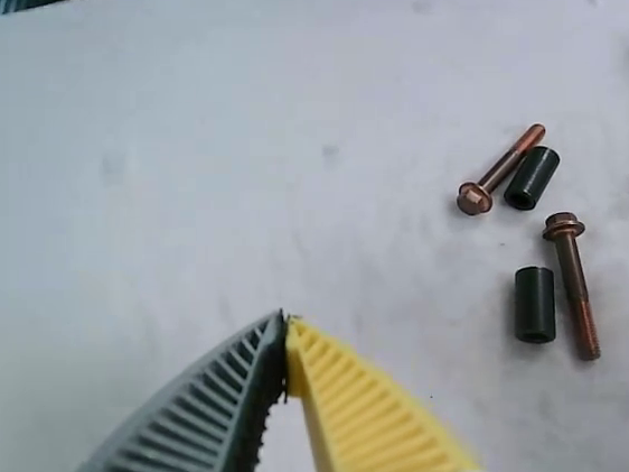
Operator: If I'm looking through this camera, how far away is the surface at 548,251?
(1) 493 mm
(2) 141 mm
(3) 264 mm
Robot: (3)
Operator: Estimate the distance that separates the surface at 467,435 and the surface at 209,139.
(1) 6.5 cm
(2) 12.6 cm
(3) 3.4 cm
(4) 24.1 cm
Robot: (4)
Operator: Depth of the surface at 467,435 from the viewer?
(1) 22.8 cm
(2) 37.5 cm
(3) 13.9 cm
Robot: (1)
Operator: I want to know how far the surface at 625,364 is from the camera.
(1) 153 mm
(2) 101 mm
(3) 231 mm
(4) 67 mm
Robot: (3)
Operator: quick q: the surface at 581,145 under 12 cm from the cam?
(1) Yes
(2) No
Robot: (2)
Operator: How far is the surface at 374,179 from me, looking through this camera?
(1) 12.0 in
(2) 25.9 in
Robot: (1)
